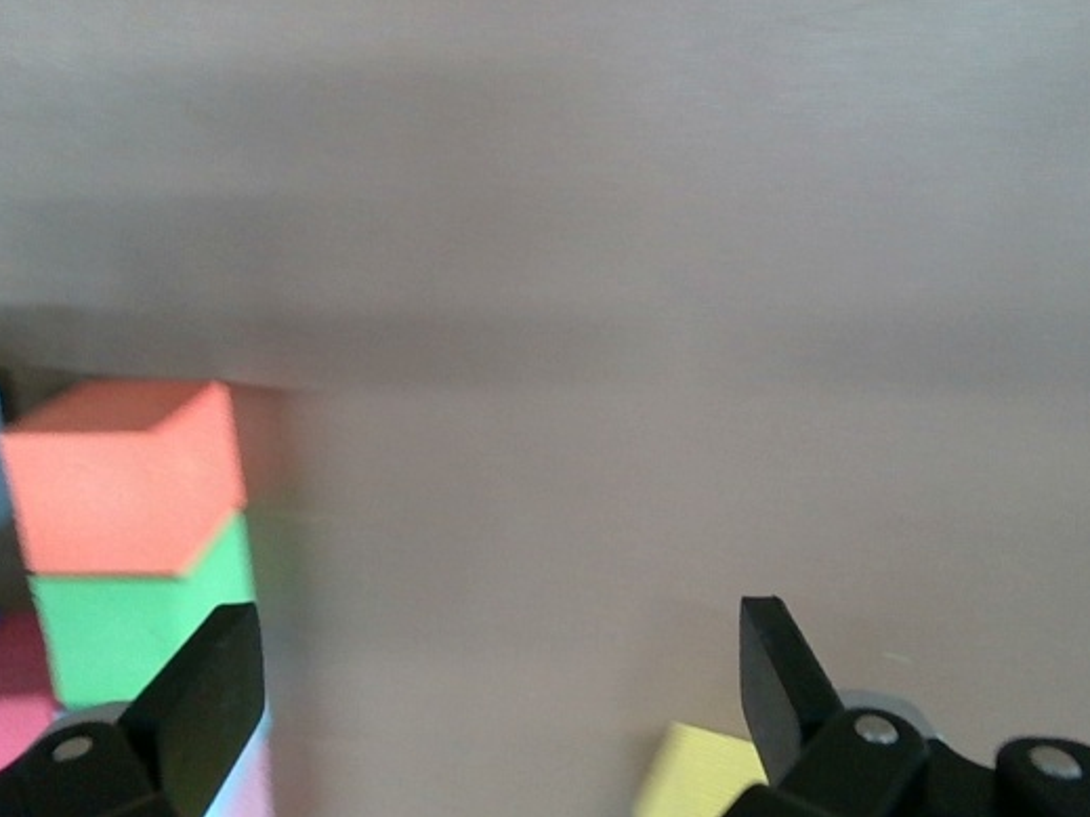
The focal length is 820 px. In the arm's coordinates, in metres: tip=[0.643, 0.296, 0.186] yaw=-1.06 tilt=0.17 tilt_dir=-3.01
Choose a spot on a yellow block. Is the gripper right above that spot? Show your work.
Yellow block: pixel (702, 771)
Where the gripper would land: (552, 339)
Offset right in the image ≈ 0.067 m
Offset up in the image ≈ -0.205 m
Image right, in the arm's axes = (cos(yaw), sin(yaw)) = (cos(-1.06), sin(-1.06)) = (0.489, -0.872)
Image up, in the arm's axes = (-sin(yaw), cos(yaw)) = (0.872, 0.489)
Move = offset right * image right + offset up * image up = 0.067 * (0.489, -0.872) + (-0.205) * (0.872, 0.489) = (-0.146, -0.159) m
Goal = tip + move = (0.643, 0.296) + (-0.146, -0.159) = (0.497, 0.137) m
Distance to move = sqrt((-0.146)^2 + (-0.159)^2) = 0.216 m
Lined up (within 0.02 m)? 0.216 >= 0.02, so no
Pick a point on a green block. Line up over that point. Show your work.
Green block: pixel (114, 629)
Where the gripper would land: (552, 339)
Offset right in the image ≈ -0.177 m
Offset up in the image ≈ -0.105 m
Image right, in the arm's axes = (cos(yaw), sin(yaw)) = (cos(-1.06), sin(-1.06)) = (0.489, -0.872)
Image up, in the arm's axes = (-sin(yaw), cos(yaw)) = (0.872, 0.489)
Move = offset right * image right + offset up * image up = -0.177 * (0.489, -0.872) + (-0.105) * (0.872, 0.489) = (-0.178, 0.103) m
Goal = tip + move = (0.643, 0.296) + (-0.178, 0.103) = (0.465, 0.399) m
Distance to move = sqrt((-0.178)^2 + 0.103^2) = 0.206 m
Lined up before moving (within 0.02 m)? 0.206 >= 0.02, so no
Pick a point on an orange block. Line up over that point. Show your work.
Orange block: pixel (122, 471)
Where the gripper would land: (552, 339)
Offset right in the image ≈ -0.160 m
Offset up in the image ≈ -0.034 m
Image right, in the arm's axes = (cos(yaw), sin(yaw)) = (cos(-1.06), sin(-1.06)) = (0.489, -0.872)
Image up, in the arm's axes = (-sin(yaw), cos(yaw)) = (0.872, 0.489)
Move = offset right * image right + offset up * image up = -0.160 * (0.489, -0.872) + (-0.034) * (0.872, 0.489) = (-0.108, 0.123) m
Goal = tip + move = (0.643, 0.296) + (-0.108, 0.123) = (0.535, 0.419) m
Distance to move = sqrt((-0.108)^2 + 0.123^2) = 0.164 m
Lined up before moving (within 0.02 m)? 0.164 >= 0.02, so no
